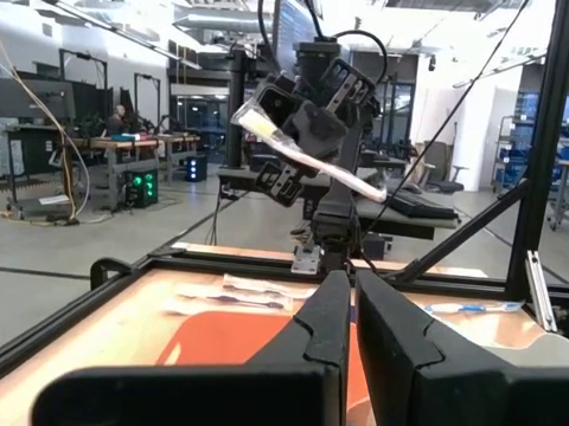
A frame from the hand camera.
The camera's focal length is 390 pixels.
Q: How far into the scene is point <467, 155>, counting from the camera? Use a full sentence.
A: Point <467, 155> sits 476.5 cm from the camera.
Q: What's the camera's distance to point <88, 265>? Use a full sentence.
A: Looking through the camera, point <88, 265> is about 285.8 cm away.
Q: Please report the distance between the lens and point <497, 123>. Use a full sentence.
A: The range from the camera to point <497, 123> is 466.3 cm.
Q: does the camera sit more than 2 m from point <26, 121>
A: yes
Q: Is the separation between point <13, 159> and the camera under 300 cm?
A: no
